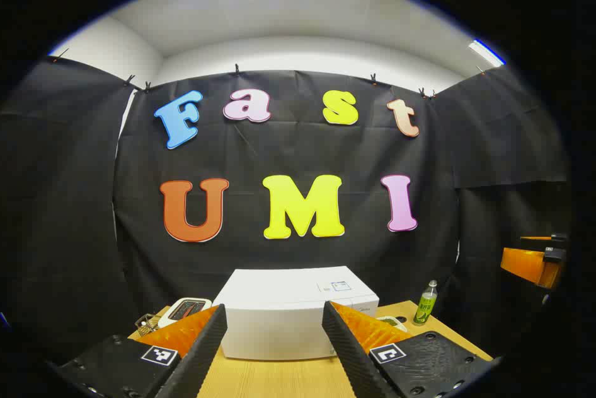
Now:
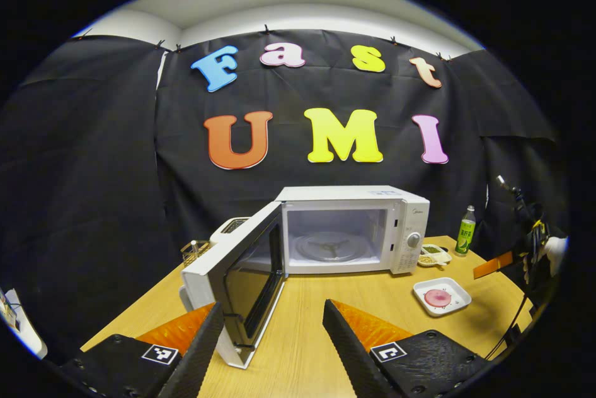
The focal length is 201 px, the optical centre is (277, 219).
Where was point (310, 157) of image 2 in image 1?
[266, 233]
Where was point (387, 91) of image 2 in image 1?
[357, 148]
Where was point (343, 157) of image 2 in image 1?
[301, 232]
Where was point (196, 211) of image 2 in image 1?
[155, 279]
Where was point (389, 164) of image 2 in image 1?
[351, 237]
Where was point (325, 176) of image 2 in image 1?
[282, 254]
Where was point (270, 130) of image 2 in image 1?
[226, 201]
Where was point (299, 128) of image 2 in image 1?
[256, 199]
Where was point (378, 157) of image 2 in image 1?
[340, 230]
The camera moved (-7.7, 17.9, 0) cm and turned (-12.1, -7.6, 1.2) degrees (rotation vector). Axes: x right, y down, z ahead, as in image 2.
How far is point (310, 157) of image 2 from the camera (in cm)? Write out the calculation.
In image 1: (266, 233)
Lens distortion: too large to triangulate
Estimated depth ≈ 79.0 cm
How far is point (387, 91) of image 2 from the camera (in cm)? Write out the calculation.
In image 1: (357, 148)
Lens distortion: too large to triangulate
Estimated depth ≈ 67.4 cm
